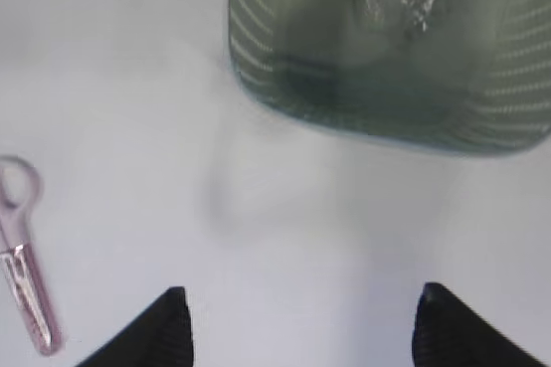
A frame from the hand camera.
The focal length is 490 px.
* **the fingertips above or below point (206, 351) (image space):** above
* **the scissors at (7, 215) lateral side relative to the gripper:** left
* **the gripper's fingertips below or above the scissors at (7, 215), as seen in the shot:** below
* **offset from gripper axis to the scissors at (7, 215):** 17 cm to the left and 6 cm down
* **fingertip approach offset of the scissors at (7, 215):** 17 cm
